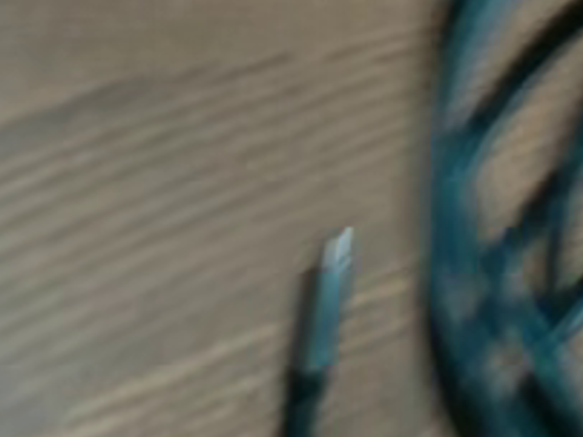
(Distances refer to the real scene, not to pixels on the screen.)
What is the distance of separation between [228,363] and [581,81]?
41.8 centimetres

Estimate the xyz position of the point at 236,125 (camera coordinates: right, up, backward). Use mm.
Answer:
(-26, 42, -445)

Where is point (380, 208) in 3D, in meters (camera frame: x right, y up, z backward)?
(0.046, 0.004, -0.494)

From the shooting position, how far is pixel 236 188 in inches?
16.92

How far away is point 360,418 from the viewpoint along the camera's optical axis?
16.86 inches

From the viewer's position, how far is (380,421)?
43.6cm

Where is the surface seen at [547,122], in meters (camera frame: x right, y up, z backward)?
(0.170, 0.062, -0.643)

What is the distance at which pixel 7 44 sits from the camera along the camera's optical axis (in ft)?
1.227

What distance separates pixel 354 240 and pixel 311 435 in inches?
4.30

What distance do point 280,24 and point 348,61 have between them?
0.049 meters

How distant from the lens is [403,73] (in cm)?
55.1

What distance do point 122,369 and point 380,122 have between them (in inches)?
9.05

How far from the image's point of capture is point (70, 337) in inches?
13.51

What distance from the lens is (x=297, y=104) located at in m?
0.479

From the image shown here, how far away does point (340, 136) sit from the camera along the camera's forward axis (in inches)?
19.39

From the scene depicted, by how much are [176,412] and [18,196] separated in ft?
0.337

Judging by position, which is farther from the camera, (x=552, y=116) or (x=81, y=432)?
(x=552, y=116)

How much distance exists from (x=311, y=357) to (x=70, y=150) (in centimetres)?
14.0

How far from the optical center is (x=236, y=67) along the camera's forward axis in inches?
18.09
